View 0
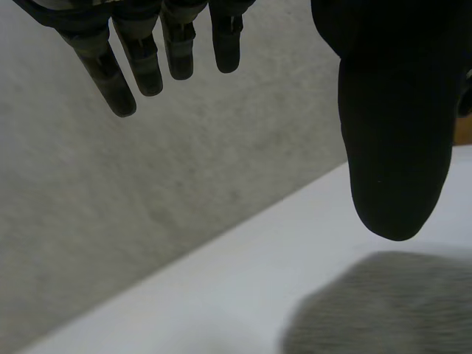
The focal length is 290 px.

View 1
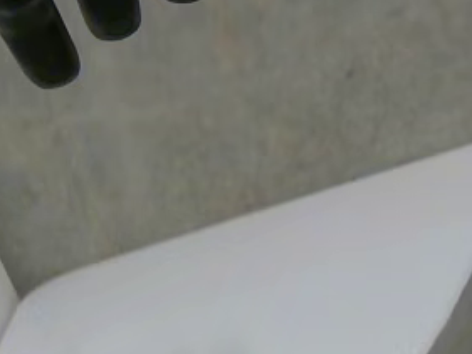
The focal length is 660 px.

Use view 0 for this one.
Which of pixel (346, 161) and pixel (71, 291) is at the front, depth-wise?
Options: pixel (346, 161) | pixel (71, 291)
pixel (71, 291)
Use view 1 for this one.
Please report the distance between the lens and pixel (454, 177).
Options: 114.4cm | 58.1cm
58.1cm
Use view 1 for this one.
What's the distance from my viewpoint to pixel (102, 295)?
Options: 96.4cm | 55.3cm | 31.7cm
55.3cm
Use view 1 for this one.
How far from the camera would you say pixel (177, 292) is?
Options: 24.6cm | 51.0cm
51.0cm
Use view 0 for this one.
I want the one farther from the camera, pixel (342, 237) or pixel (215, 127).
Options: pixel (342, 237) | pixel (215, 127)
pixel (215, 127)
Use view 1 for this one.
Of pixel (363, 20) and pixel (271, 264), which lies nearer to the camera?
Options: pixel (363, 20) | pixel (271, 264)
pixel (271, 264)
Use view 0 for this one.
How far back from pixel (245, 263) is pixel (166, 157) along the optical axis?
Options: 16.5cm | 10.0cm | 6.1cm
10.0cm
